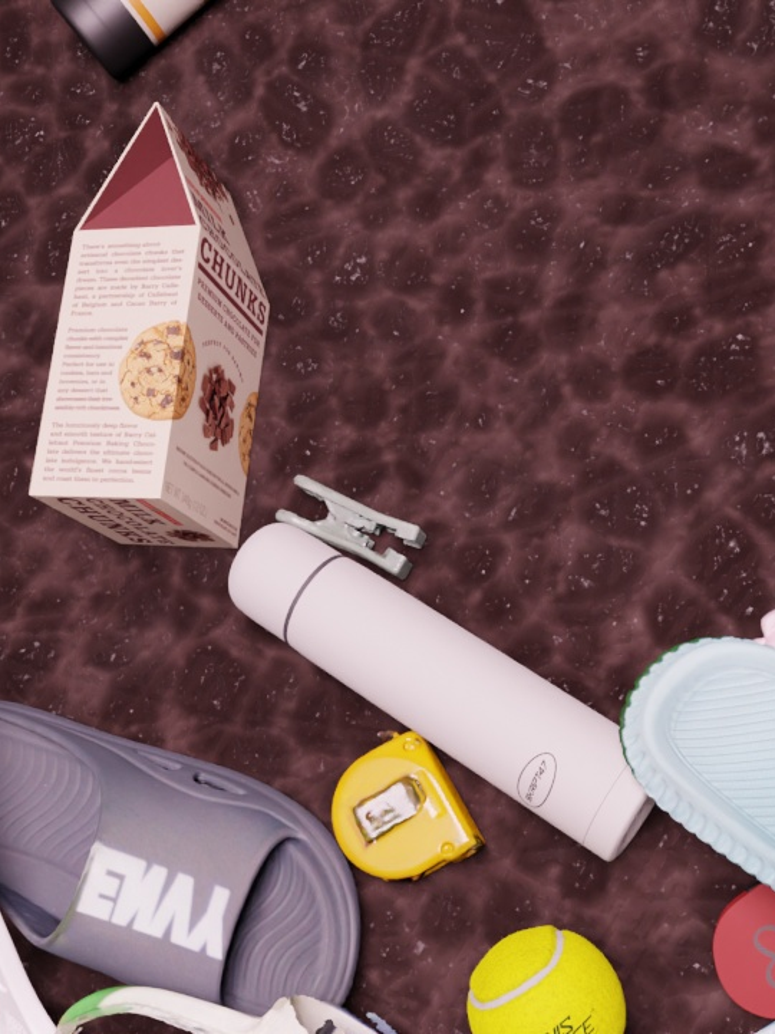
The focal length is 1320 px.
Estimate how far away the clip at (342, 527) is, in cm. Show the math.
Edge pixels: (294, 481), (424, 544)
Actual span parallel to the image plane ≈ 7.3 cm
Apparent span = sqrt((424 - 294)^2 + (544 - 481)^2) = 144 px
Depth = focal length * actual span / apparent span = 1320 * 7.3 / 144 = 66.9 cm
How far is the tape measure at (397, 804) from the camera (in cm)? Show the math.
Edge pixels: (365, 753), (431, 873)
Actual span parallel to the image plane ≈ 6.4 cm
Apparent span = sqrt((431 - 365)^2 + (873 - 753)^2) = 137 px
Depth = focal length * actual span / apparent span = 1320 * 6.4 / 137 = 61.7 cm
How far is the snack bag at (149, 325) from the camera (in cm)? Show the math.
Edge pixels: (163, 106), (104, 535)
Actual span parallel to the image plane ≈ 22.3 cm
Apparent span = sqrt((163 - 104)^2 + (535 - 106)^2) = 433 px
Depth = focal length * actual span / apparent span = 1320 * 22.3 / 433 = 68.0 cm
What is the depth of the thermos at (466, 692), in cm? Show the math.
Edge pixels: (241, 544), (647, 818)
Actual span parallel to the image plane ≈ 22.7 cm
Apparent span = sqrt((647 - 241)^2 + (818 - 544)^2) = 490 px
Depth = focal length * actual span / apparent span = 1320 * 22.7 / 490 = 61.2 cm
